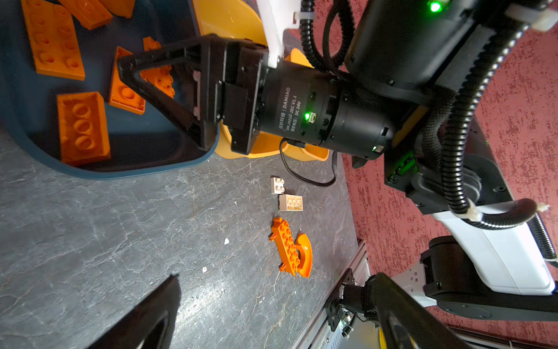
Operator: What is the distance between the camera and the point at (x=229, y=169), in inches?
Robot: 13 inches
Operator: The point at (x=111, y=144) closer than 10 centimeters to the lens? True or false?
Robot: false
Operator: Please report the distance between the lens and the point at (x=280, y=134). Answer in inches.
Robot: 6 inches
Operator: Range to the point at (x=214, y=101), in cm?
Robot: 12 centimeters
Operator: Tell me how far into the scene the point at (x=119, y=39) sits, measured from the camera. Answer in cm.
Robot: 23 centimeters
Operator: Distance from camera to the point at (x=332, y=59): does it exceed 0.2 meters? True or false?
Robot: false
